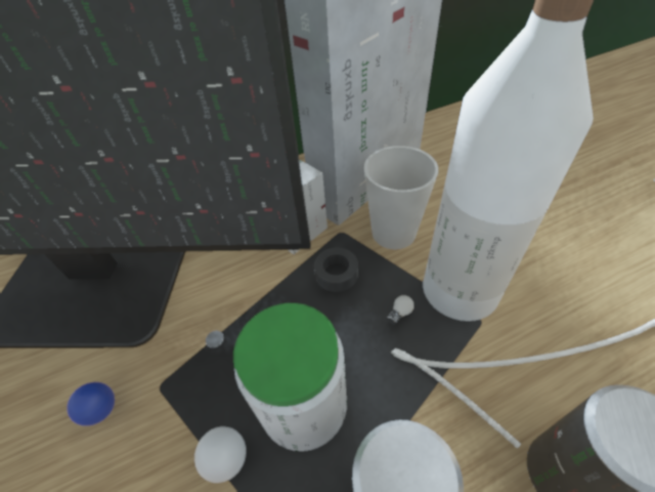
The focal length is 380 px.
<question>How distant is the cup seen at (x=398, y=205) from the ball seen at (x=90, y=404)?
A: 172 mm
B: 364 mm</question>
<answer>B: 364 mm</answer>
<question>How far off is the ball seen at (x=90, y=404) from whoever took this picture?
A: 357 mm
B: 101 mm
C: 53 mm
D: 190 mm</question>
<answer>A: 357 mm</answer>
<question>Estimate depth: the cup seen at (x=398, y=205).
A: 917 mm
B: 430 mm
C: 1958 mm
D: 4179 mm</question>
<answer>B: 430 mm</answer>
<question>The point at (x=92, y=264) vs the bottle seen at (x=510, y=160): how much deeper into the scene is the first?
A: 197 mm
B: 1970 mm
C: 425 mm
D: 915 mm</question>
<answer>A: 197 mm</answer>
<question>Work out how far the point at (x=62, y=311) is from the camera's viewpoint.
A: 459 mm
B: 725 mm</question>
<answer>A: 459 mm</answer>
<question>What is the distance between the camera and the point at (x=251, y=81)?
A: 584 mm
B: 130 mm
C: 275 mm
D: 61 mm</question>
<answer>C: 275 mm</answer>
<question>which is deeper the point at (x=140, y=228) or the point at (x=231, y=440)
A: the point at (x=140, y=228)
B: the point at (x=231, y=440)</question>
<answer>A: the point at (x=140, y=228)</answer>
